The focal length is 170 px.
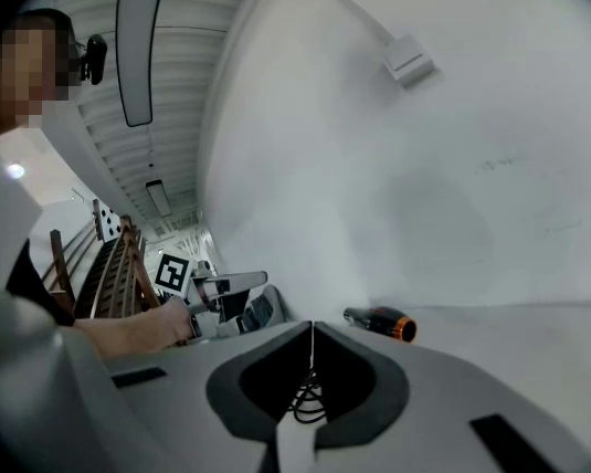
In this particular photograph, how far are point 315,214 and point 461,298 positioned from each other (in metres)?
0.504

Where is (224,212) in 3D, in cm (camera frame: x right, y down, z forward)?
(-66.4, -22.1, 152.0)

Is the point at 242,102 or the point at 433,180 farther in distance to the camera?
the point at 242,102

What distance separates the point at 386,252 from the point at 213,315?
0.424 meters

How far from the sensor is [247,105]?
0.699 metres

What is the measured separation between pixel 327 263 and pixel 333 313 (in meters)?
0.261

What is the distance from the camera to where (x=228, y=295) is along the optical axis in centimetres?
29.0

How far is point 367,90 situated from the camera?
30.0cm

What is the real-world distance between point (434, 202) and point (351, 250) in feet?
0.917

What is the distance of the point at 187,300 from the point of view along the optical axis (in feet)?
0.762

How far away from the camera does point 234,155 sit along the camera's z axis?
3.195ft

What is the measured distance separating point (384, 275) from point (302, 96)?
2.033ft

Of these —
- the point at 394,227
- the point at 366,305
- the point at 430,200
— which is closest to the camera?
the point at 430,200

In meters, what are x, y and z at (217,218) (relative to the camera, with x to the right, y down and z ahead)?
(-0.901, -0.208, 1.847)

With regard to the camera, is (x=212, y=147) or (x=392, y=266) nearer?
(x=392, y=266)

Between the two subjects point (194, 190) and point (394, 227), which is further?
point (194, 190)

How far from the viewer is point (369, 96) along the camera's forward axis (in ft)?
0.995

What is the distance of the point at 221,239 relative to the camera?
6.588 feet

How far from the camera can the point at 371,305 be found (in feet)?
1.651

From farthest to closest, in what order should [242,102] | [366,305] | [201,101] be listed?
[201,101] → [242,102] → [366,305]

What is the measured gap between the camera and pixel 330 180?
0.484 meters

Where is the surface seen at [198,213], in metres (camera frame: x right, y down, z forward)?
(-1.994, -0.460, 3.212)

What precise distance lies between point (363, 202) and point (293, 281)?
1.994 ft
